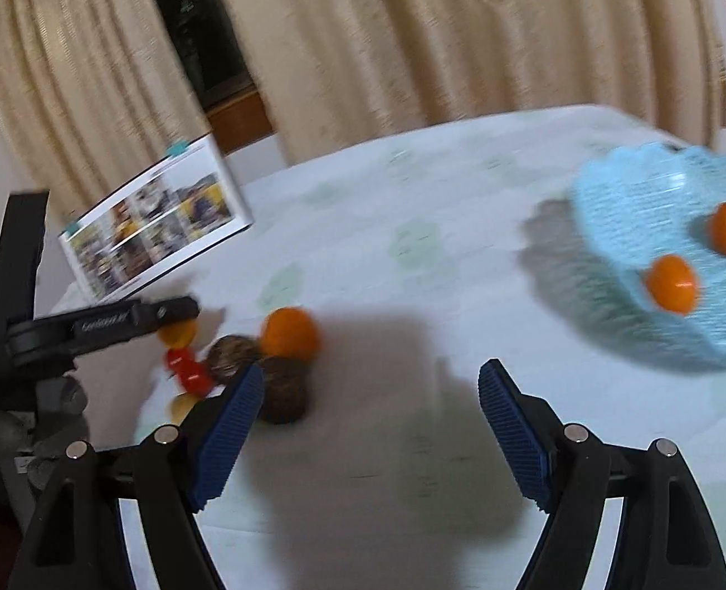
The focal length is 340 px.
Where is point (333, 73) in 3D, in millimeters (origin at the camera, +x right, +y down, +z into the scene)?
(-60, -434, 573)

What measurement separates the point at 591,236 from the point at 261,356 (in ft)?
0.696

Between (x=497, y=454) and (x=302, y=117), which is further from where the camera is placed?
(x=302, y=117)

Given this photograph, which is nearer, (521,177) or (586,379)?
(586,379)

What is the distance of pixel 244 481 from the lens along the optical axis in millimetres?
164

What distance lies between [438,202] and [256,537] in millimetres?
311

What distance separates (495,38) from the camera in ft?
1.609

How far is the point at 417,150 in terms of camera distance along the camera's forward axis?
0.437 metres

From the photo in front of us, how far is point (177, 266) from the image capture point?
425 millimetres

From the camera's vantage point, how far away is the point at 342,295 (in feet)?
0.857

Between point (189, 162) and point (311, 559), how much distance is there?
0.451 m

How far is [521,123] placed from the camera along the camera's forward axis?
0.410 metres

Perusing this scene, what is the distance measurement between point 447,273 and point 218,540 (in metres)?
0.228

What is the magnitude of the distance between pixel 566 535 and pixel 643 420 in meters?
0.120

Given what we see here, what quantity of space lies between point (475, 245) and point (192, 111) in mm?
687

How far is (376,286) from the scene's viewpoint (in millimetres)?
257

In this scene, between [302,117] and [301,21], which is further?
[302,117]

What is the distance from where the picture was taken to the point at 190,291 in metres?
0.355

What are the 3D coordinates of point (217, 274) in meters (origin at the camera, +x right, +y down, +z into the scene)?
(-0.164, -0.021, 0.361)

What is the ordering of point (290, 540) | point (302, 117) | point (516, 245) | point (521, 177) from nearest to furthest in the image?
point (290, 540), point (516, 245), point (521, 177), point (302, 117)

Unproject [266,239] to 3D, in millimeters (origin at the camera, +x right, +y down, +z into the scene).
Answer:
(-112, -63, 384)

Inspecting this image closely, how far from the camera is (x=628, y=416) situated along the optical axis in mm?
119

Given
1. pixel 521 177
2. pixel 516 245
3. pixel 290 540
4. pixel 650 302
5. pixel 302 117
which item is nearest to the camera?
pixel 650 302
